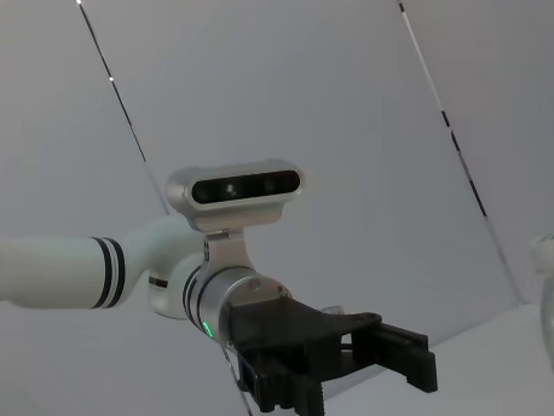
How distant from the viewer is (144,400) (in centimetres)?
90.4

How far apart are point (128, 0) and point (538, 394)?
64.9cm

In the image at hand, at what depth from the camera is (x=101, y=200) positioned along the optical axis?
900mm

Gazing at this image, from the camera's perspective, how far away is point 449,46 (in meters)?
0.935

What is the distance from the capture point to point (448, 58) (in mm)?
946

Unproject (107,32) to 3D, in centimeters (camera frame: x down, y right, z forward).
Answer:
(-21.8, -21.1, 91.0)

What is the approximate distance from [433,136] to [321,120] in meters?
0.156

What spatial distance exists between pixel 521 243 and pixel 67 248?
61.3 centimetres

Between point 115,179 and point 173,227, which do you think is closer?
point 173,227

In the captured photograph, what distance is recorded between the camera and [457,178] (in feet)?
3.272

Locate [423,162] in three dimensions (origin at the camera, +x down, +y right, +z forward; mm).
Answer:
(-61, 197, 990)

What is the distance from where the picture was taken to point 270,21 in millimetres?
951

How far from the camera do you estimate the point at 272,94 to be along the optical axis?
0.951 meters

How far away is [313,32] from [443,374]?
0.460 meters

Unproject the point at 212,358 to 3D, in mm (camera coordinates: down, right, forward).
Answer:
(191, -82, 926)

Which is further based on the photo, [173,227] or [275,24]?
[275,24]

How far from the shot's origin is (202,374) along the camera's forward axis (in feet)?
3.026

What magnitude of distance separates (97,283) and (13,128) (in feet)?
1.255

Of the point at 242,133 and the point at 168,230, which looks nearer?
the point at 168,230

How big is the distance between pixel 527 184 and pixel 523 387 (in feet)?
0.889

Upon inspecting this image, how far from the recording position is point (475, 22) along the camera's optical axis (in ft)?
2.865
